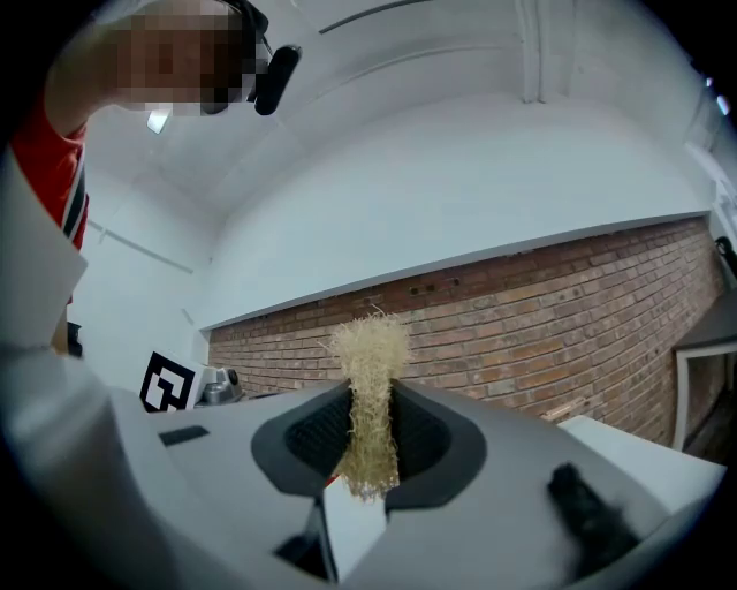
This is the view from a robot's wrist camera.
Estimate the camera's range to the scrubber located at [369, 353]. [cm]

10.0 cm.

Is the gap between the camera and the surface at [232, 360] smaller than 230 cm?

Yes.

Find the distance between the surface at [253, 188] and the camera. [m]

1.829 m.

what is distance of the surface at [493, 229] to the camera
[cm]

60.4 cm.

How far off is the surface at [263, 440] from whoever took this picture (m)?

0.038 m.

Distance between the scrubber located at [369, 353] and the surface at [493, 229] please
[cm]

77.4 cm.

